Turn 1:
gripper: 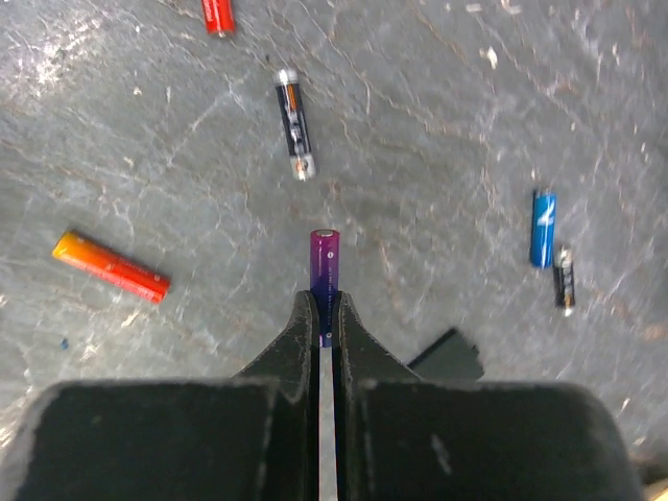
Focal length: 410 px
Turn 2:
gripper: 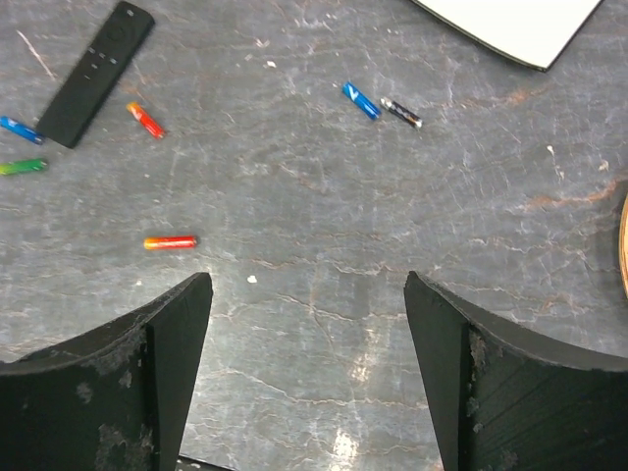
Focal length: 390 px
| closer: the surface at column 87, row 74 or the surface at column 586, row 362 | the surface at column 586, row 362 |
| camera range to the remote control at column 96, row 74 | 35.5 centimetres |
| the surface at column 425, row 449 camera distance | 30.0 centimetres |
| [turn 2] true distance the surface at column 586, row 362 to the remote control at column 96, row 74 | 41.9 centimetres |
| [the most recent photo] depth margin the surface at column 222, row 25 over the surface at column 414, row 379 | 6.2 centimetres |
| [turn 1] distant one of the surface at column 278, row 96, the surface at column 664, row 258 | the surface at column 664, row 258 |
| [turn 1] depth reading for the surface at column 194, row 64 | 15.4 centimetres |
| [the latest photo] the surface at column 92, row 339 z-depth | 8.7 centimetres |
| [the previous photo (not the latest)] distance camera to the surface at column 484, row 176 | 20.6 centimetres |
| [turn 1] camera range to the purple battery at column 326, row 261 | 13.8 centimetres |
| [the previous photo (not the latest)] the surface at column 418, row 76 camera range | 18.2 centimetres |
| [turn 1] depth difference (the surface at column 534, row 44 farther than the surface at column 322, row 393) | 13.0 centimetres |
